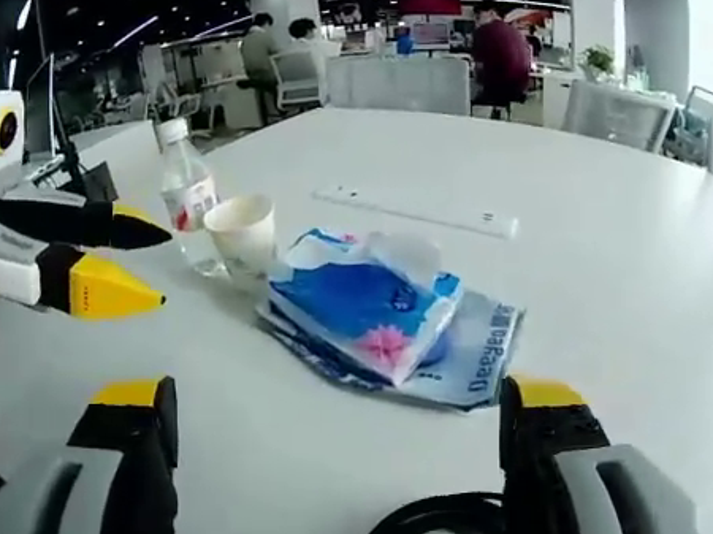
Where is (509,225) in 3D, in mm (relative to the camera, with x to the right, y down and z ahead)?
(198, -49, 399)

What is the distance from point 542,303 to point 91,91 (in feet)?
20.054

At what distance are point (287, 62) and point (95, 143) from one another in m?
1.821

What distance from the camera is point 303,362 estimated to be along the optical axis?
26.4 centimetres

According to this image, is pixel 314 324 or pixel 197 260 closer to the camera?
pixel 314 324

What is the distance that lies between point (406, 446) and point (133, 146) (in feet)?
7.144

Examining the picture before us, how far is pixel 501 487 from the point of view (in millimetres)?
166

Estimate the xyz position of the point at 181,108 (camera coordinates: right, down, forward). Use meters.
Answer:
(-2.392, -2.148, 3.769)

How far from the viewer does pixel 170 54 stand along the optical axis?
4072 mm

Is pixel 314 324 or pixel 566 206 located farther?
pixel 566 206

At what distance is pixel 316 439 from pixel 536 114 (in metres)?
3.275

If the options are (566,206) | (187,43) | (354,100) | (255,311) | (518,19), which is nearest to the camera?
(255,311)

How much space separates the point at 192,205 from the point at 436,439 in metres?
0.306

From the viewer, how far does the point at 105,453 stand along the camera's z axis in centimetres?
6.1

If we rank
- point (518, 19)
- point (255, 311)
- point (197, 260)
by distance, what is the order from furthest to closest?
point (518, 19) → point (197, 260) → point (255, 311)

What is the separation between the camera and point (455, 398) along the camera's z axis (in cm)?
21.8

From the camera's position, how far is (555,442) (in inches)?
2.81

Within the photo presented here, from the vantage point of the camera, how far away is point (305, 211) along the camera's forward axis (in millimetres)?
471

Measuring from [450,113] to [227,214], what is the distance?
1.027m

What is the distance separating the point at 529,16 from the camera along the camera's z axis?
3.577 metres

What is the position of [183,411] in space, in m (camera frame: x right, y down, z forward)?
(-0.134, 0.119, 0.223)

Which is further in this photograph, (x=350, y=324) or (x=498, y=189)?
(x=498, y=189)

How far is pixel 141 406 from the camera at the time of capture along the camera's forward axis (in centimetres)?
7.9
